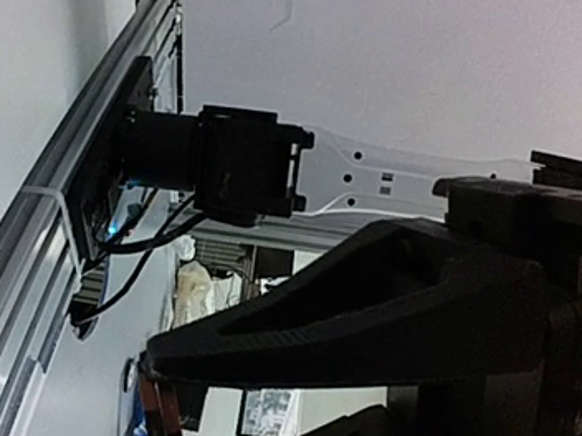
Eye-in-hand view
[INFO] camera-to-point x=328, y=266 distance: 0.14 m.
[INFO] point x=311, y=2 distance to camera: 0.54 m.
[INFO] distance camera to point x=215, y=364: 0.10 m.
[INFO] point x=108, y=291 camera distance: 0.46 m.
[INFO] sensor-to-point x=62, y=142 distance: 0.35 m.
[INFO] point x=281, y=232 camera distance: 0.66 m.
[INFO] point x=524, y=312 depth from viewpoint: 0.10 m.
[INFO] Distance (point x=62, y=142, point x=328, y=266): 0.27 m.
